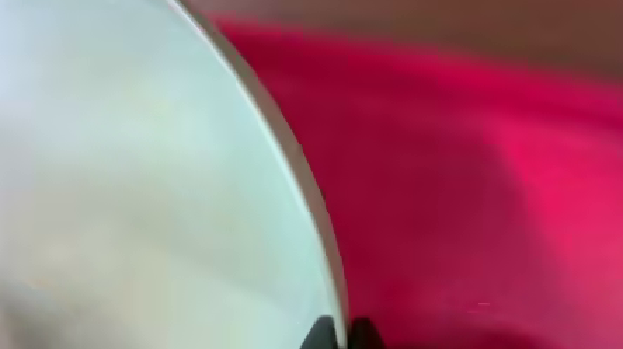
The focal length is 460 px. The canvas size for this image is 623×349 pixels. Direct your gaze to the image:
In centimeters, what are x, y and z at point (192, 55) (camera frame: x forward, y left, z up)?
(9.4, 2.4, 2.4)

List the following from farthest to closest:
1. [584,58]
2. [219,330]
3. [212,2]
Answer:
[212,2] → [584,58] → [219,330]

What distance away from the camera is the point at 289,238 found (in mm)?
95

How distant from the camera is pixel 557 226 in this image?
0.162m

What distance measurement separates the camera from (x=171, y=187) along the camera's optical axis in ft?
0.347

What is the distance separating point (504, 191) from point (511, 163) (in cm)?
1.1

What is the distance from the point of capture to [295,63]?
0.172m

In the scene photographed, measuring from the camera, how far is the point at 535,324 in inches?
6.55

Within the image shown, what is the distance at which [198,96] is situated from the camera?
3.80 inches

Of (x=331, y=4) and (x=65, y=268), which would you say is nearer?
(x=65, y=268)

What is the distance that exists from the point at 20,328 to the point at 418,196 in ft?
0.439

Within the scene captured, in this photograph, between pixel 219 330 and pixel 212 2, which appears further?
pixel 212 2

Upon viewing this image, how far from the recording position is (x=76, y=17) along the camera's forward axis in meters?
0.106

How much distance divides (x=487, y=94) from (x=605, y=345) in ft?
0.342

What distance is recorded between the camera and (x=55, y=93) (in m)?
0.114

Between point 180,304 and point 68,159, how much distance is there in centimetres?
4.6

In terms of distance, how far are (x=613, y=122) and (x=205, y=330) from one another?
152mm

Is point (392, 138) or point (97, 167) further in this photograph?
point (392, 138)

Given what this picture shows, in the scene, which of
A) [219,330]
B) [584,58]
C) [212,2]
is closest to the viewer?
[219,330]

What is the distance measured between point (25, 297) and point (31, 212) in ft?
0.087

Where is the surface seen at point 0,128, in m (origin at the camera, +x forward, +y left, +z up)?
(0.125, 0.081, 0.012)

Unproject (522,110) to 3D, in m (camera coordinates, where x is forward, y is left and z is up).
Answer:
(0.161, -0.078, 0.024)

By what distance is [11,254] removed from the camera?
0.434 ft
